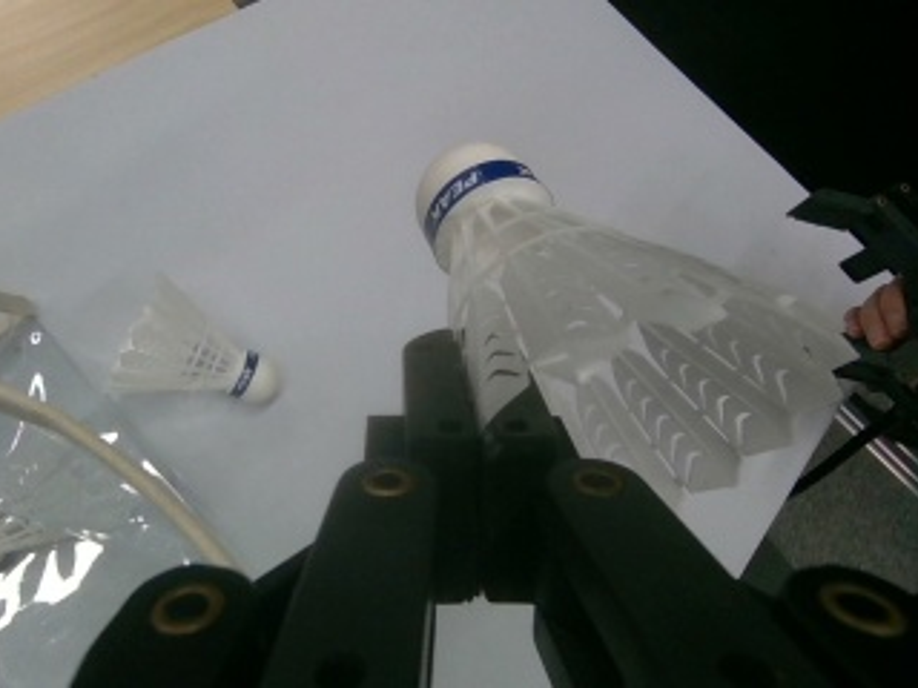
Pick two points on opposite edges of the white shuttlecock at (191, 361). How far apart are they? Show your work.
Actual span ≈ 7.7 cm
Opposite edges: (134, 329), (261, 401)
Apparent span = √((261 - 134)² + (401 - 329)²) = 146 px
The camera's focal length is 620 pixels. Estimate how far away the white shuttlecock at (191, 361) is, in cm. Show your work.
Distance = focal length · actual span / apparent span = 620 · 7.7 / 146 = 32.7 cm
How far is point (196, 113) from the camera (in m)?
0.390
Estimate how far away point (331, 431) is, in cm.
34.6
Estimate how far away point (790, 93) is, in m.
0.646
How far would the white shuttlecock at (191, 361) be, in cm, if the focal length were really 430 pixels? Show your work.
Distance = focal length · actual span / apparent span = 430 · 7.7 / 146 = 22.7 cm
